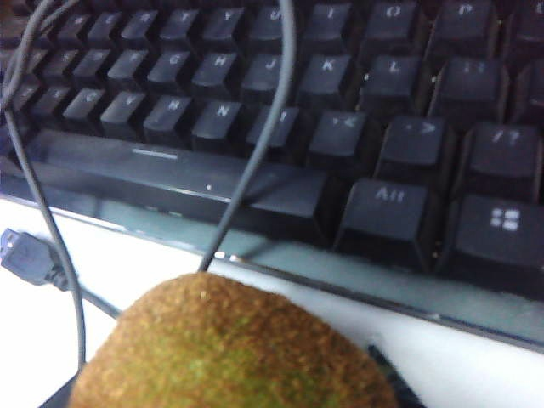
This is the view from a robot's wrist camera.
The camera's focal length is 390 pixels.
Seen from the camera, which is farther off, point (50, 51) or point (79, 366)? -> point (50, 51)
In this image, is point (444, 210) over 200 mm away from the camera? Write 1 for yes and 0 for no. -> 0
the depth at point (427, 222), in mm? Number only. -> 88
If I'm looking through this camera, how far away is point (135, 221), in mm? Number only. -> 129
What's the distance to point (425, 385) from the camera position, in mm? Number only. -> 103
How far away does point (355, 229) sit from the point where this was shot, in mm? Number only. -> 91
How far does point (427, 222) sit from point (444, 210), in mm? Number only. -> 8
